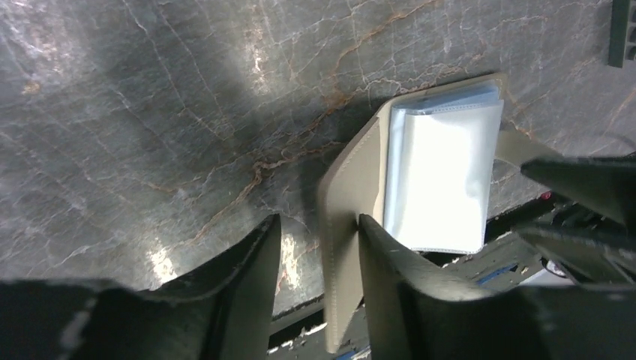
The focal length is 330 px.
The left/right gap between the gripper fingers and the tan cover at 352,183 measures 1.5 centimetres to the right.
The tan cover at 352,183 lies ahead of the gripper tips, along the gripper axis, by 0.9 centimetres.
